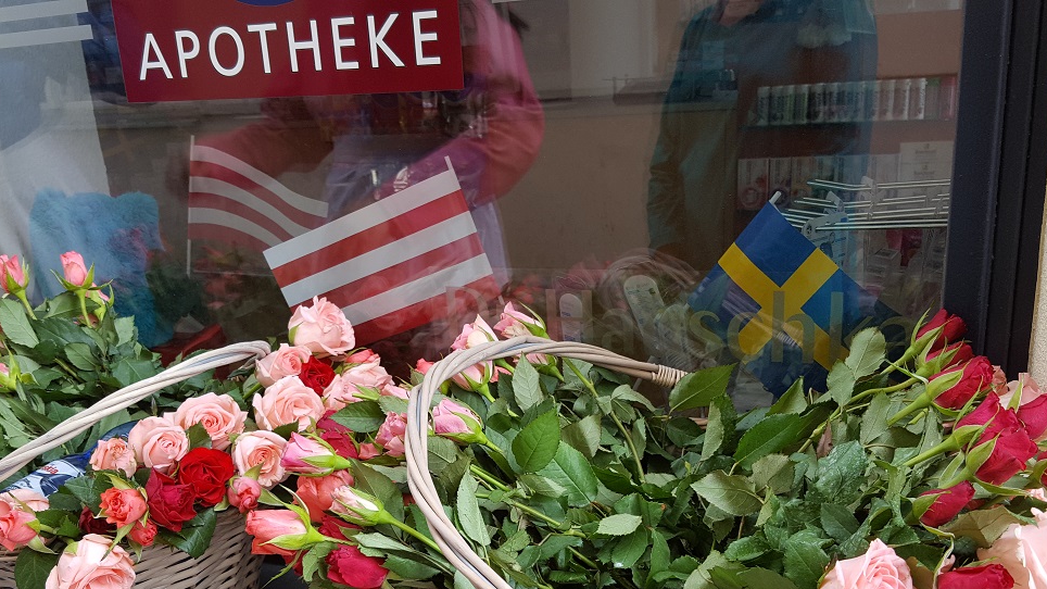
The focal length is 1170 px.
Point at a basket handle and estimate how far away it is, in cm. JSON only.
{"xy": [80, 425], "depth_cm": 95.0}
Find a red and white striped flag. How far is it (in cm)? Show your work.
Location: (393, 262)
Edges: (275, 276), (483, 247)
Size in pixels = √((483 - 275)² + (276 - 247)²) = 210 px
Actual size ≈ 22.5 cm
Distance = focal length · actual size / size in pixels = 1170 · 22.5 / 210 = 125.4 cm
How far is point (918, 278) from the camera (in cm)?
100.7
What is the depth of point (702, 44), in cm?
104.2
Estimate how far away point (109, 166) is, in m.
1.38
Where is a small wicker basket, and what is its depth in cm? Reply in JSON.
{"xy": [161, 580], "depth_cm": 100.2}
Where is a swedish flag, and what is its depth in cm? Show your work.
Location: (784, 303)
Edges: (726, 251), (844, 354)
Size in pixels = √((844 - 726)² + (354 - 251)²) = 157 px
Actual size ≈ 14.3 cm
Distance = focal length · actual size / size in pixels = 1170 · 14.3 / 157 = 106.6 cm
